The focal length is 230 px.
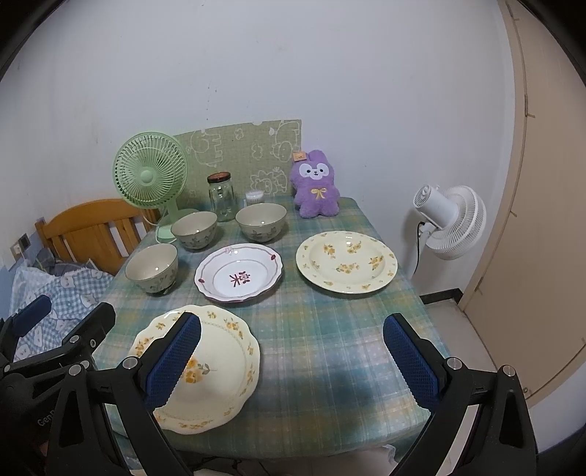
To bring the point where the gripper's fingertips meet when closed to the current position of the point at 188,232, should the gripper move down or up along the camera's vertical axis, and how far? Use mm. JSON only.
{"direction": "up", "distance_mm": 86}

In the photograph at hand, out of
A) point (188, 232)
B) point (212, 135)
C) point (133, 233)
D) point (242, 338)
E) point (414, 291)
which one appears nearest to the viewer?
point (242, 338)

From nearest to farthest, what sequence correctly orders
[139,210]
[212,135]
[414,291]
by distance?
[414,291] → [212,135] → [139,210]

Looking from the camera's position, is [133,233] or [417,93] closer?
[417,93]

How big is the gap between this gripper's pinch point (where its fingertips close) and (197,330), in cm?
5.5

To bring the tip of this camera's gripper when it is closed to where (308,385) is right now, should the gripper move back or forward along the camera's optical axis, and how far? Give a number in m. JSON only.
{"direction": "forward", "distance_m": 0.138}

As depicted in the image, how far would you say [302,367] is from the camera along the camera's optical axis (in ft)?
0.953

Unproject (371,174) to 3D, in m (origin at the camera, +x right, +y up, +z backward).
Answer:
(0.291, 0.279, -0.748)

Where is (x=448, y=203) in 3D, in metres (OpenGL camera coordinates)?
(0.533, 0.161, -0.621)

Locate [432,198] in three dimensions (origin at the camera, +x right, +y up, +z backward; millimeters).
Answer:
(456, 171, -614)

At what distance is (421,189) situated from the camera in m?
0.674

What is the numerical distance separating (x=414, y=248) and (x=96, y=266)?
62.95 inches

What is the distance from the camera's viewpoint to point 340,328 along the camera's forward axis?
34.3cm

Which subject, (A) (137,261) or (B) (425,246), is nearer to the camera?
(A) (137,261)

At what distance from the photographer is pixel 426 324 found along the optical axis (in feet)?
1.067

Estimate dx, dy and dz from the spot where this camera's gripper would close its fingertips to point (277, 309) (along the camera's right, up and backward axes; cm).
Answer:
(-2.6, -6.5, -25.6)

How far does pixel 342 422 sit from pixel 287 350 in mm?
137

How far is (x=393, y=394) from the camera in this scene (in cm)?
23.9

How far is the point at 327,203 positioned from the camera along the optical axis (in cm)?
64.2

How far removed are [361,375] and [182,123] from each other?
0.820 m

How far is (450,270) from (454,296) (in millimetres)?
295

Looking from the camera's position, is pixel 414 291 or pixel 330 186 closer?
pixel 414 291

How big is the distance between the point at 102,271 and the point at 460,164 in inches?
66.63

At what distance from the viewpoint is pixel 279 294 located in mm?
414

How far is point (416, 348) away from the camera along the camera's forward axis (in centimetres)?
7.7

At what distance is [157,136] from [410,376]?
2.021 ft

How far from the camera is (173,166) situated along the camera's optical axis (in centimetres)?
47.8
